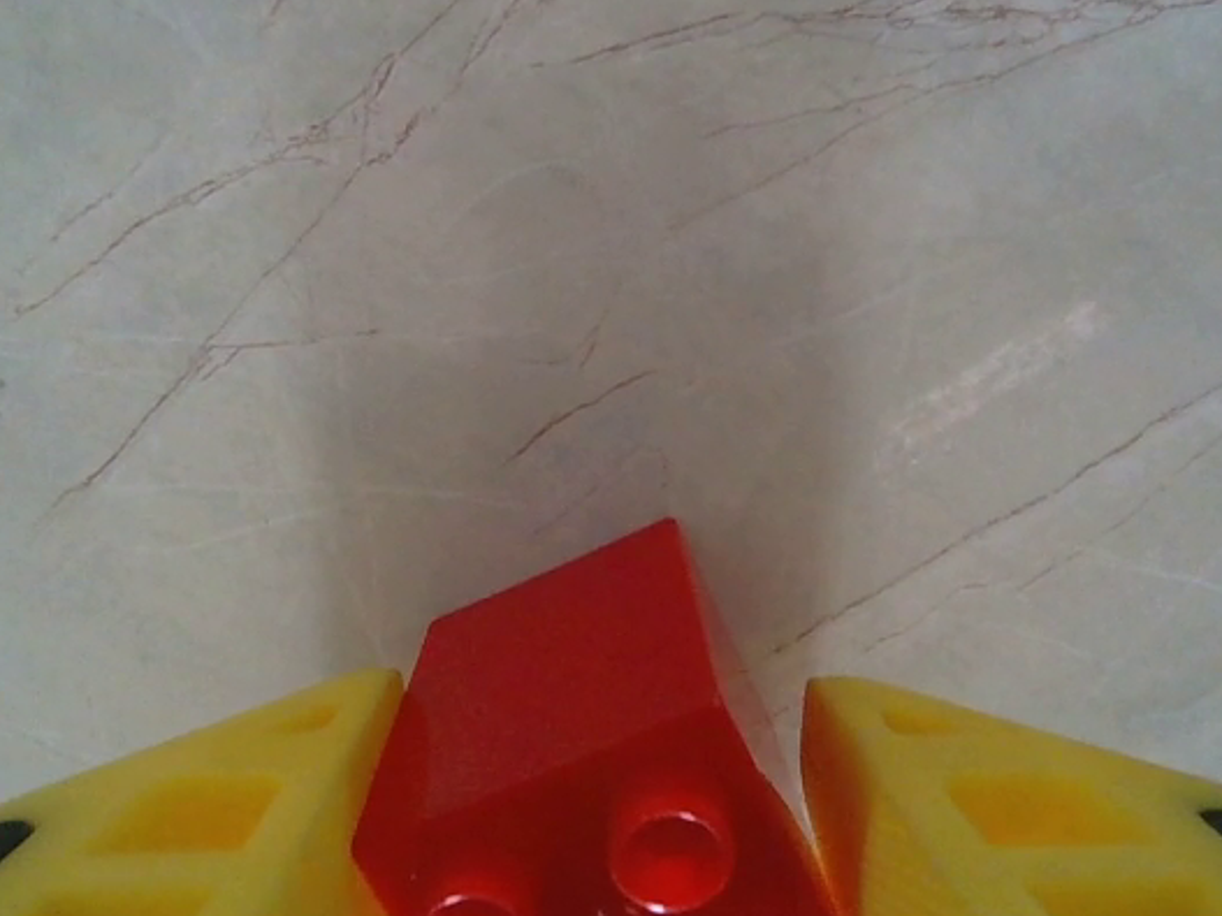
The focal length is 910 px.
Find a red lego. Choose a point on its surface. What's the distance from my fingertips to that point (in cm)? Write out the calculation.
Where the fingertips would meet: at (611, 723), depth ≈ 9.3 cm
Red lego: at (566, 787), depth ≈ 7.3 cm
Forward = object depth - fingertip depth = 7.3 - 9.3 = -2.0 cm
Right of the fingertips ≈ -0.4 cm
Down from the fingertips ≈ -0.2 cm
Distance = √(forward² + right² + down²) = √((-2.0)² + (-0.4)² + (-0.2)²) = 2.0 cm
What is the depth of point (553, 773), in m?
0.073
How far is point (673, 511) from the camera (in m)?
0.104
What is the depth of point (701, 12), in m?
0.093
